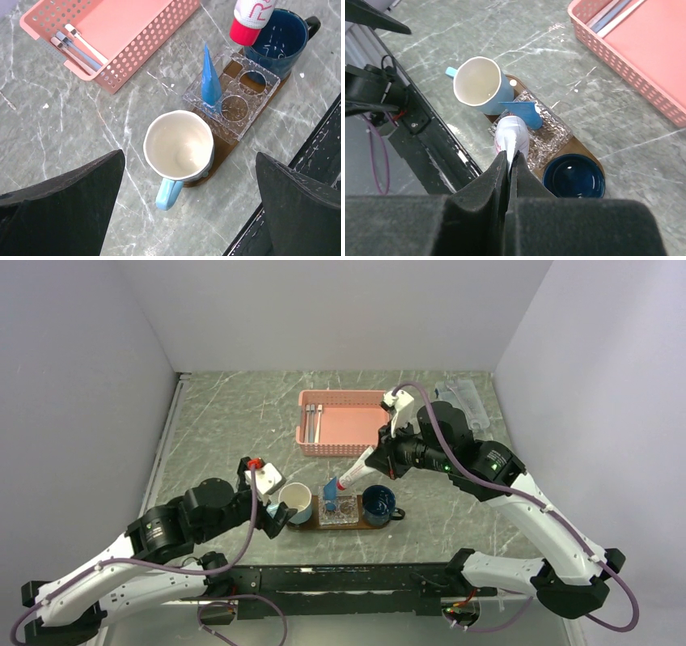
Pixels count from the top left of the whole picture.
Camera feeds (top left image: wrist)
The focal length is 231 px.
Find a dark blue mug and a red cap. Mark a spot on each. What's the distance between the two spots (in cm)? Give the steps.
Dark blue mug: pixel (279, 45), depth ≈ 39.6 cm
Red cap: pixel (244, 33), depth ≈ 20.9 cm
Gap across the image ≈ 11.4 cm
Depth gap = 39.6 - 20.9 = 18.7 cm
Straight-line distance = sqrt(gap across the image^2 + depth gap^2) = sqrt(11.4^2 + 18.7^2) = 21.9 cm
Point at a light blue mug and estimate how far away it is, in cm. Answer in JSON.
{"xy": [178, 144], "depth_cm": 34.4}
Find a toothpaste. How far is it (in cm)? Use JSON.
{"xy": [208, 77], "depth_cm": 26.9}
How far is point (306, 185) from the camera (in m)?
0.09
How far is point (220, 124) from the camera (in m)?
0.31
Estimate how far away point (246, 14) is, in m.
0.19
